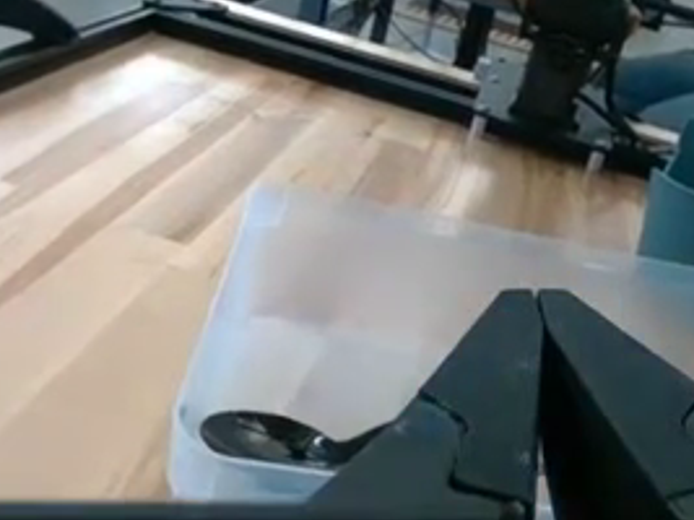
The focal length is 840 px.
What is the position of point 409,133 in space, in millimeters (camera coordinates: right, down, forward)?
(53, -105, 696)

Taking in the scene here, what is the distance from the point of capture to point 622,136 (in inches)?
28.64

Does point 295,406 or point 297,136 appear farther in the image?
point 297,136

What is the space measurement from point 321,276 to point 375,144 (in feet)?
0.813

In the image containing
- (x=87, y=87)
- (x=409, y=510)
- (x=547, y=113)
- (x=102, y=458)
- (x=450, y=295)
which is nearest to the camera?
(x=409, y=510)

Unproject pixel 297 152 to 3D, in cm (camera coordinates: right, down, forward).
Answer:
(-3.4, -7.9, 61.4)

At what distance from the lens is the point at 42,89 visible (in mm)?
613

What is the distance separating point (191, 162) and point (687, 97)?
155.9 centimetres

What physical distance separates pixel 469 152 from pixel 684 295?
0.292 metres

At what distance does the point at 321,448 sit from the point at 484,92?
1.597 feet

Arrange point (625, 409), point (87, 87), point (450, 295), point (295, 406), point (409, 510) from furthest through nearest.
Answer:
point (87, 87)
point (450, 295)
point (295, 406)
point (625, 409)
point (409, 510)

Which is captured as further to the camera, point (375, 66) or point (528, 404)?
point (375, 66)

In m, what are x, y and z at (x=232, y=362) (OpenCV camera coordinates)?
(-0.049, 0.045, 0.392)

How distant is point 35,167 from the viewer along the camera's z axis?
512 mm

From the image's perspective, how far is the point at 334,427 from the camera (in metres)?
0.368

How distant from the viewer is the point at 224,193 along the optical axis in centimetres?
53.3

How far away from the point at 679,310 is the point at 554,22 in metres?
0.336

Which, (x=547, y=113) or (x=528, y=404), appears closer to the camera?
(x=528, y=404)

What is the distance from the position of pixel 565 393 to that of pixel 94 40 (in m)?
0.671

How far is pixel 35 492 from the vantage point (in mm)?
312

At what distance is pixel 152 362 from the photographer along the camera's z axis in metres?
0.382

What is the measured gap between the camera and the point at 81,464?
0.327 metres

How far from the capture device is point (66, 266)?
0.433 metres
